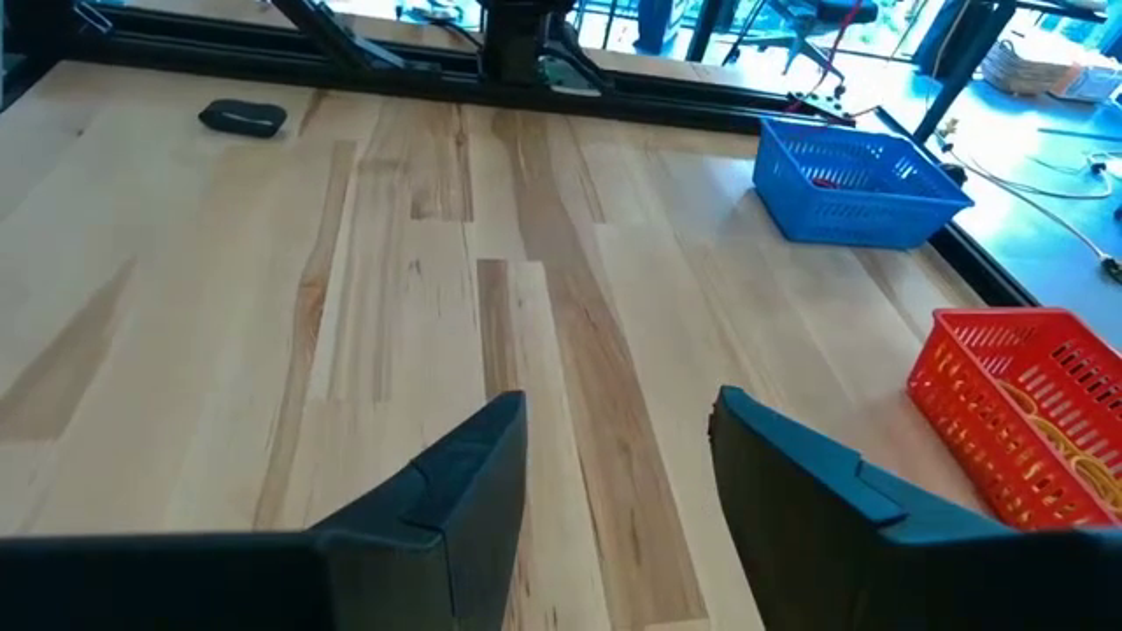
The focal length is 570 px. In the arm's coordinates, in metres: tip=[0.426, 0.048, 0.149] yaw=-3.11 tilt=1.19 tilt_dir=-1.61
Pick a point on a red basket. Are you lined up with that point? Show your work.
Red basket: pixel (1026, 347)
Spot straight below the gripper: below the picture
Error right in the picture ~ 0.315 m
Error up in the picture ~ 0.191 m
Picture right, in the arm's axes = (cos(yaw), sin(yaw)) = (cos(-3.11), sin(-3.11)) = (-1.000, -0.032)
Picture up, in the arm's axes = (-sin(yaw), cos(yaw)) = (0.032, -1.000)
Move = error right * picture right + error up * picture up = 0.315 * (-1.000, -0.032) + 0.191 * (0.032, -1.000) = (-0.309, -0.201) m
New position = tip + move = (0.426, 0.048) + (-0.309, -0.201) = (0.117, -0.153) m
Distance to move = sqrt((-0.309)**2 + (-0.201)**2) = 0.369 m
Lined up (within 0.02 m)? 0.369 >= 0.02, so no
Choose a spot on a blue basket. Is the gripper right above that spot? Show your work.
Blue basket: pixel (894, 200)
Spot straight below the gripper: below the picture
Error right in the picture ~ 0.258 m
Error up in the picture ~ 0.313 m
Picture right, in the arm's axes = (cos(yaw), sin(yaw)) = (cos(-3.11), sin(-3.11)) = (-1.000, -0.032)
Picture up, in the arm's axes = (-sin(yaw), cos(yaw)) = (0.032, -1.000)
Move = error right * picture right + error up * picture up = 0.258 * (-1.000, -0.032) + 0.313 * (0.032, -1.000) = (-0.248, -0.321) m
New position = tip + move = (0.426, 0.048) + (-0.248, -0.321) = (0.178, -0.273) m
Distance to move = sqrt((-0.248)**2 + (-0.321)**2) = 0.406 m
Lined up (within 0.02 m)? 0.406 >= 0.02, so no
